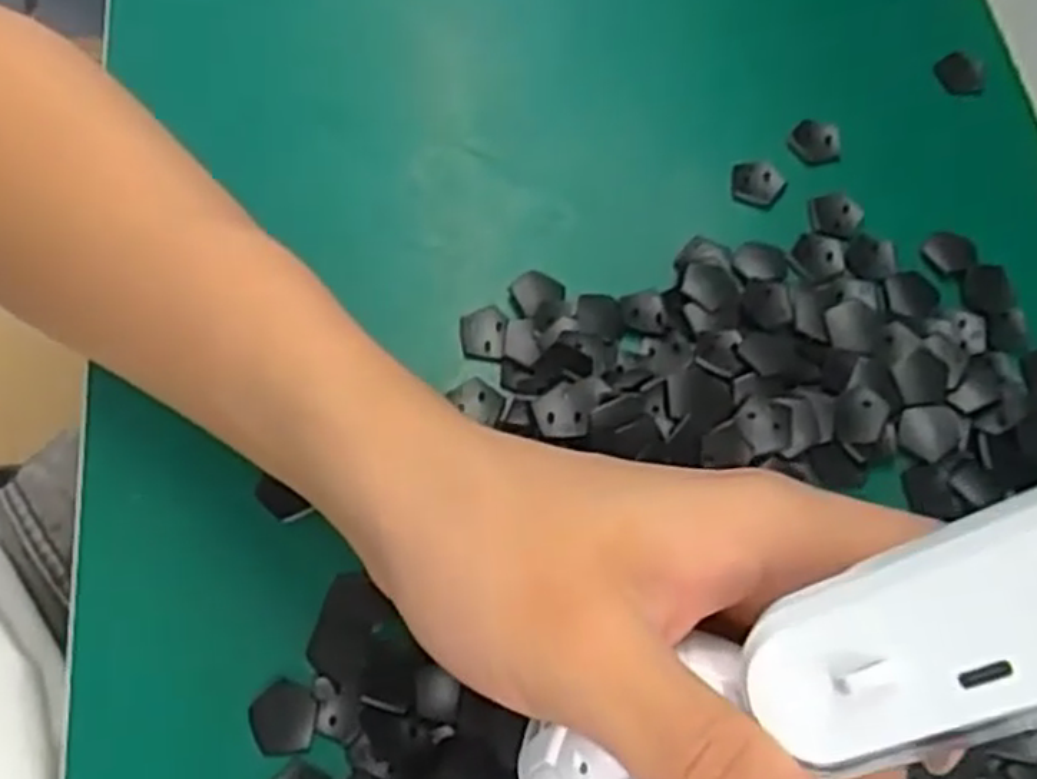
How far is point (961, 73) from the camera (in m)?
0.378
